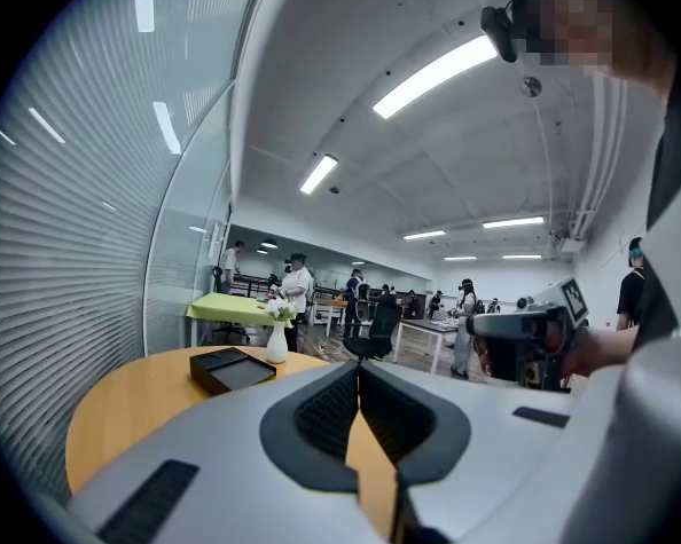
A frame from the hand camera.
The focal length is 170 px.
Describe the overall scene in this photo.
A gripper with dark jaws is in the foreground, near a round wooden table holding a black tray and a white vase of flowers. Behind it is a large, bright room with white walls and ceiling lights, where several people stand among tables and chairs. A wall with horizontal blinds behind glass runs along the left side.
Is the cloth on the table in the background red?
No, it's yellow-green.
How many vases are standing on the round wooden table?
There is one vase on the table.
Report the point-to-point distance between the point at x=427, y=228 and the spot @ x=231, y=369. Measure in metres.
6.24 meters.
